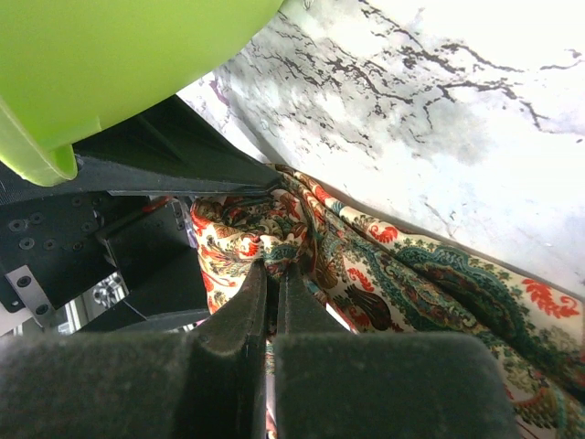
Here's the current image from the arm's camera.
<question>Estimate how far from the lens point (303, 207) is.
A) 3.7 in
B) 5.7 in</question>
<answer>B</answer>
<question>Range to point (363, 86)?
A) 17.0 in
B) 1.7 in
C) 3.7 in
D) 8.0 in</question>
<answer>C</answer>
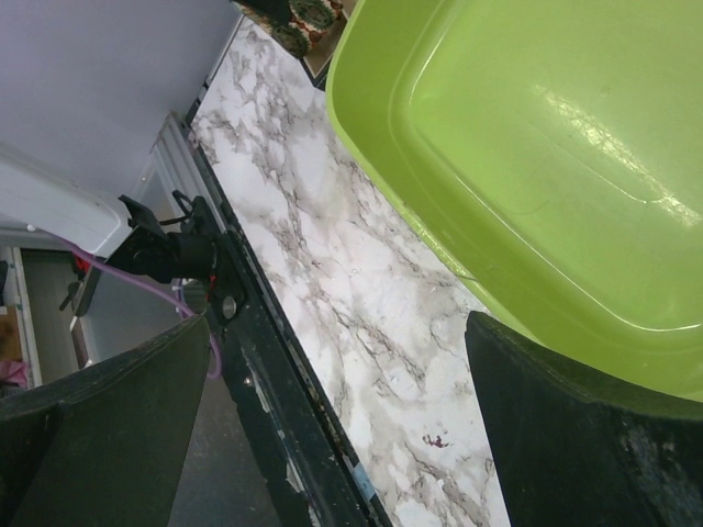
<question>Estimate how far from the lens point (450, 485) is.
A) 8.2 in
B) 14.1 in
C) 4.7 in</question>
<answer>B</answer>
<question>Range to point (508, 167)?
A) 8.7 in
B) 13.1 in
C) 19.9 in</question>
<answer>B</answer>
